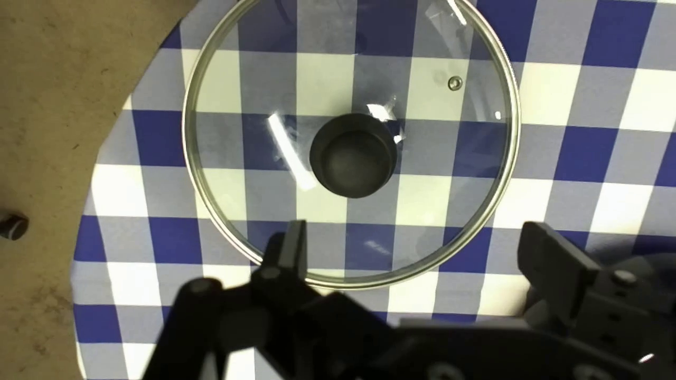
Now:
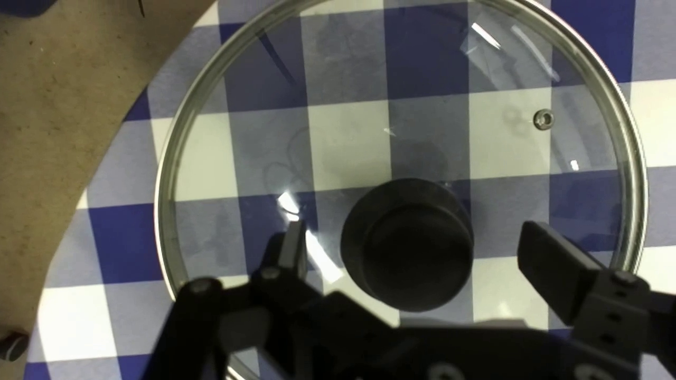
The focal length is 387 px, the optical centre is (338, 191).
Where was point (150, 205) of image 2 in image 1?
[179, 112]
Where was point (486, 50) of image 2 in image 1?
[428, 27]
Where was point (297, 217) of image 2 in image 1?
[282, 132]
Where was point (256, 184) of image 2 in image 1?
[255, 105]
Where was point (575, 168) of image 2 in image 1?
[477, 118]
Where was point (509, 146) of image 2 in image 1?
[434, 98]
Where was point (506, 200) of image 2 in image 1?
[428, 136]
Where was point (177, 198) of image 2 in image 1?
[197, 110]
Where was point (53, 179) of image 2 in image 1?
[48, 74]
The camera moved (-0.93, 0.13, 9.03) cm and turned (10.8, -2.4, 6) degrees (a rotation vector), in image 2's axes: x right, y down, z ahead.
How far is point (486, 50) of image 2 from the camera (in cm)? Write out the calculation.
In image 1: (428, 27)
Lens distortion: small
Without the rotation = (428, 27) rotated by (-10.8, 2.4, -6) degrees = (426, 98)
Shift in x = 426 - 486 = -60 px
Pixels from centre = 426 - 338 = 88 px
Depth = (focal length * move right - pixels from centre * move ahead) / shift = (387 * (-0.93) - 88 * 9.03) / (-60) = (-359.91 - 794.64) / (-60) = -1154.55 / (-60) = 19.2 cm
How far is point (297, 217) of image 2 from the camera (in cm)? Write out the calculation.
In image 1: (282, 132)
Lens distortion: small
Without the rotation = (282, 132) rotated by (-10.8, 2.4, -6) degrees = (297, 211)
Shift in y = 211 - 217 = -6 px, too small to triangulate
Depth: about 20.5 cm
